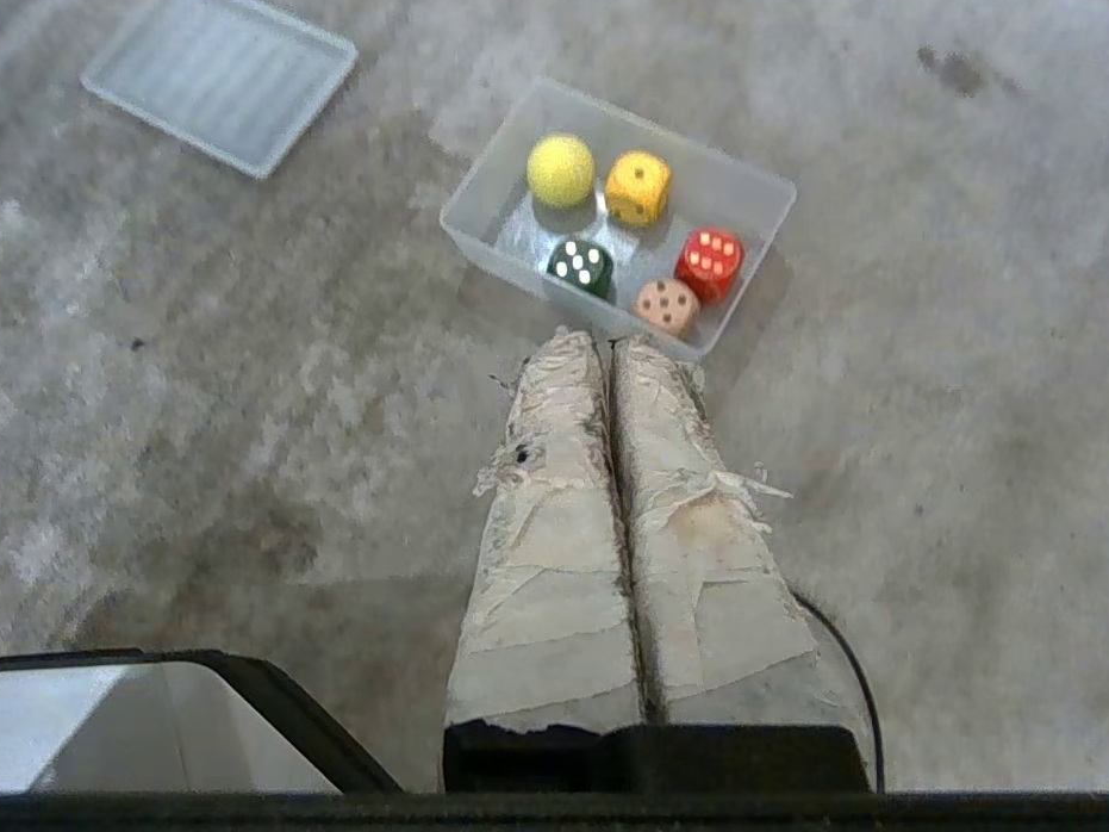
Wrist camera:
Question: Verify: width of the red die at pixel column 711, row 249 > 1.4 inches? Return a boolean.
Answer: True

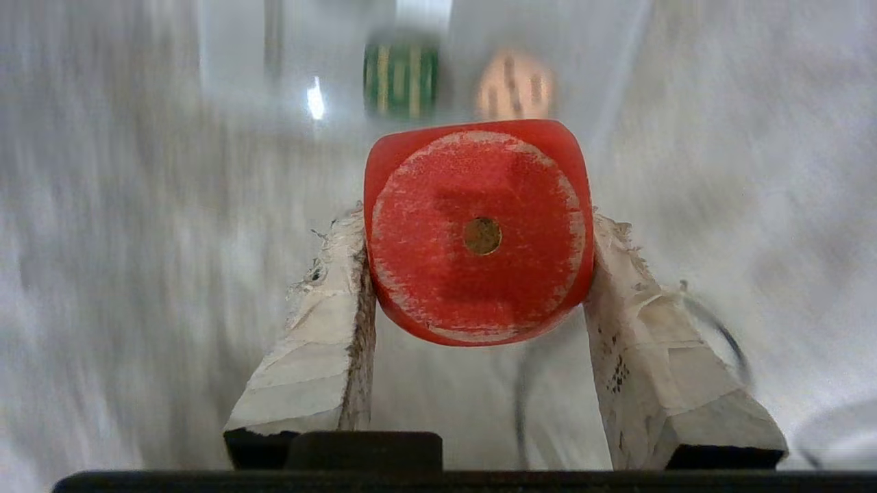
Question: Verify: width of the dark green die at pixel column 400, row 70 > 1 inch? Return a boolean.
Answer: True

